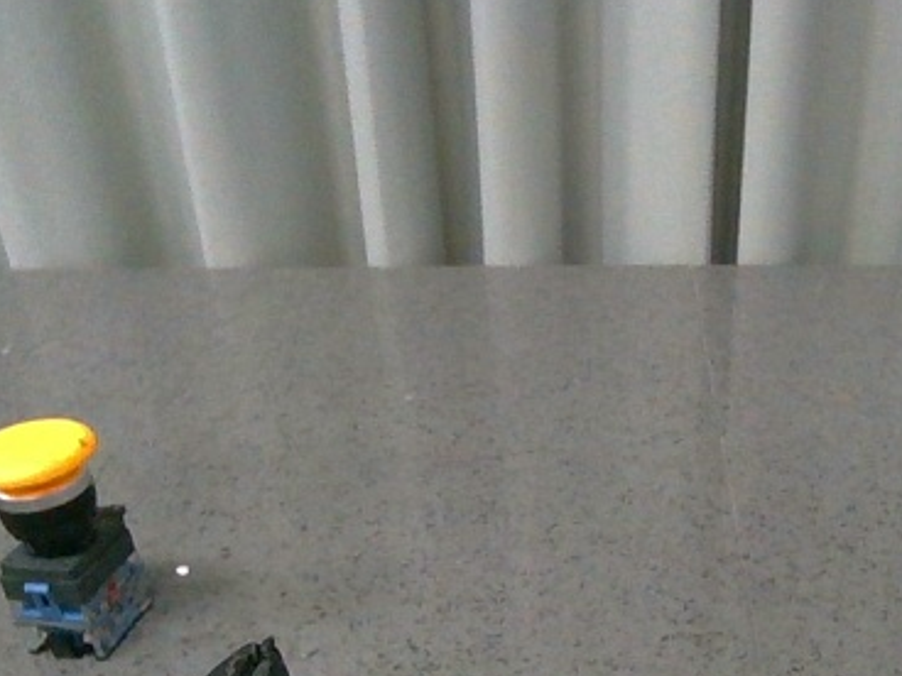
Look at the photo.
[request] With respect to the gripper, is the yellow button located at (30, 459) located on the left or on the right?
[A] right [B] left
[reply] B
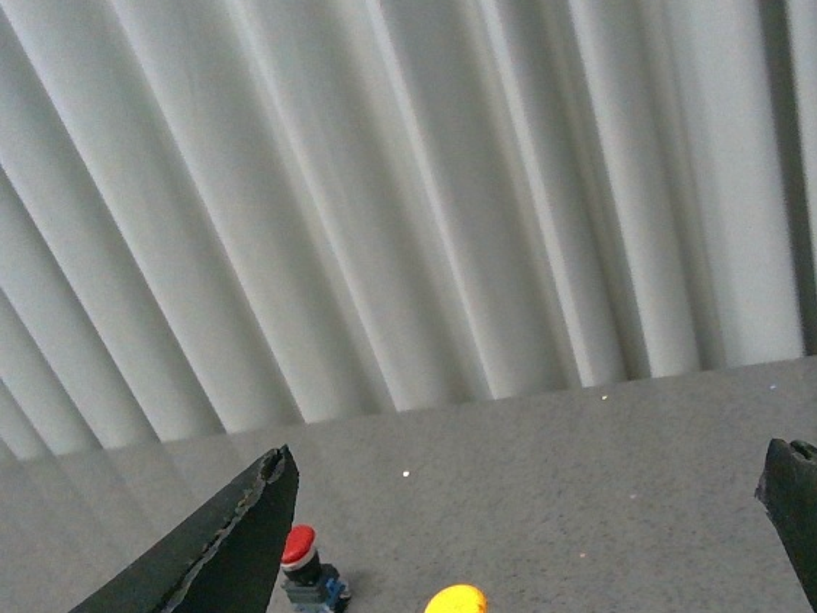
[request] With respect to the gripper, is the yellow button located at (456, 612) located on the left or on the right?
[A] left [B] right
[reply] A
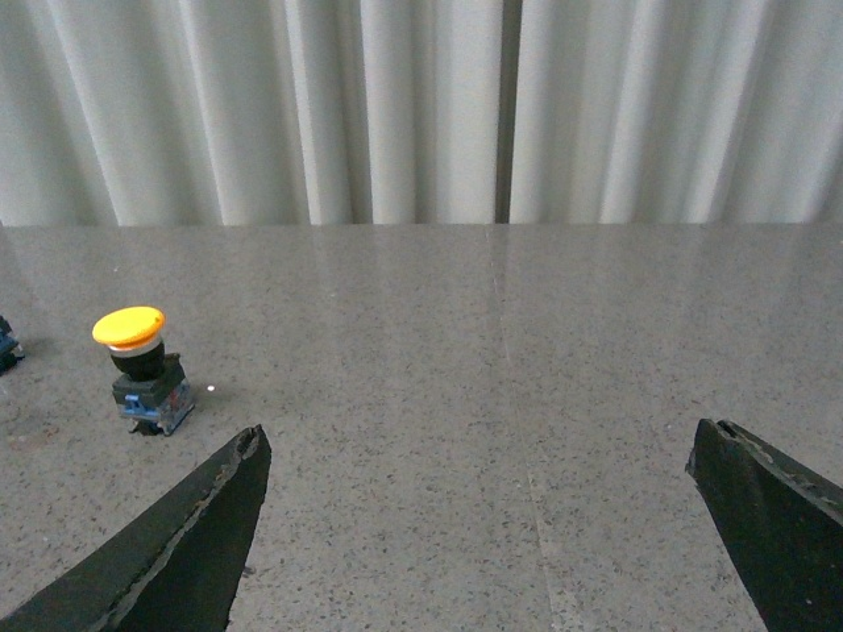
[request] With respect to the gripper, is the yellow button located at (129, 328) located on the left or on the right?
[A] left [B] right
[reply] A
